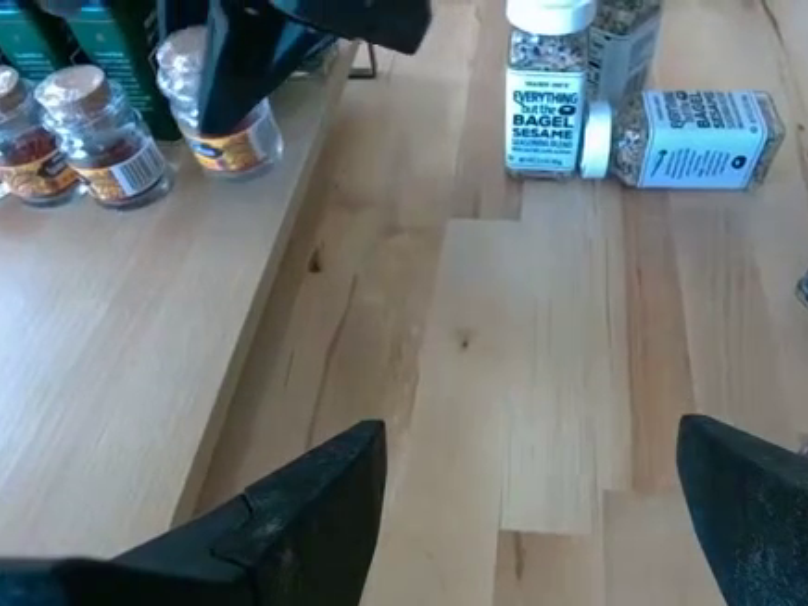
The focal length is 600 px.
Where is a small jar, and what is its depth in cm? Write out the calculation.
Position in the image: (93, 121)
Endpoints: (67, 160), (139, 115)
Apparent size = √((139 - 67)² + (160 - 115)²) = 85 px
Actual size ≈ 4.0 cm
Depth = focal length · actual size / apparent size = 600 · 4.0 / 85 = 28.2 cm
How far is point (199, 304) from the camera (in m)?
0.270
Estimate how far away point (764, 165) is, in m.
0.345
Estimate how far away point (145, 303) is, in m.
0.271
